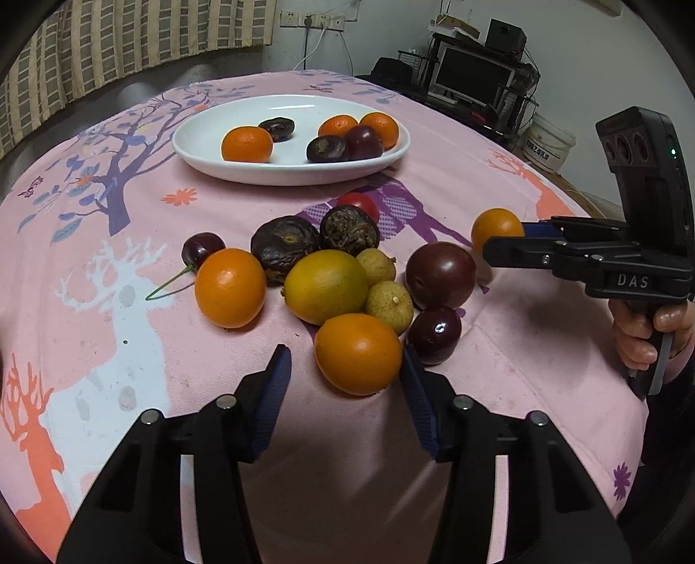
**Depth estimate for the monitor, please. In cm, please. Leave out the unit.**
99.2

**the spot at (154, 214) further from lens than the spot at (157, 273)
(Y/N)**
Y.

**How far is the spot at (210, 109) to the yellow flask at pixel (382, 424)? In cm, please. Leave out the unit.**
Not visible.

**So how far away from us is the white bucket in this picture? In cm, please. Leave out the unit.**
87.1

**Point to a small dark fruit.**
(435, 334)

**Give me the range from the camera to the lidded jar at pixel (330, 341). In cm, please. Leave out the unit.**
No lidded jar in view.

